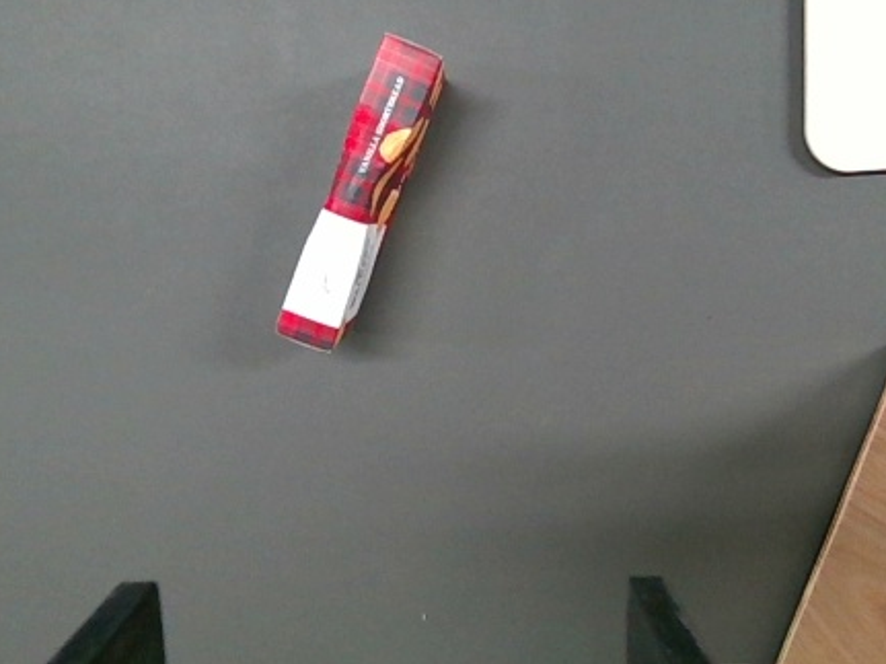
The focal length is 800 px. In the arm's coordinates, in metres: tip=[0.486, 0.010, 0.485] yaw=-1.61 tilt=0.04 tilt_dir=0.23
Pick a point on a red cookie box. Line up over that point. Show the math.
Red cookie box: pixel (362, 188)
Going straight down, the gripper lands at: (435, 317)
Gap right in the image ≈ -0.044 m
Gap up in the image ≈ 0.098 m
Image right, in the arm's axes = (cos(yaw), sin(yaw)) = (cos(-1.61), sin(-1.61)) = (-0.039, -0.999)
Image up, in the arm's axes = (-sin(yaw), cos(yaw)) = (0.999, -0.039)
Move = gap right · image right + gap up · image up = -0.044 · (-0.039, -0.999) + 0.098 · (0.999, -0.039) = (0.100, 0.040) m
Target = tip + move = (0.486, 0.010) + (0.100, 0.040) = (0.586, 0.050) m
Distance to move = √(0.100² + 0.040²) = 0.108 m
Lined up before the move (within 0.02 m)? 0.108 ≥ 0.02, so no
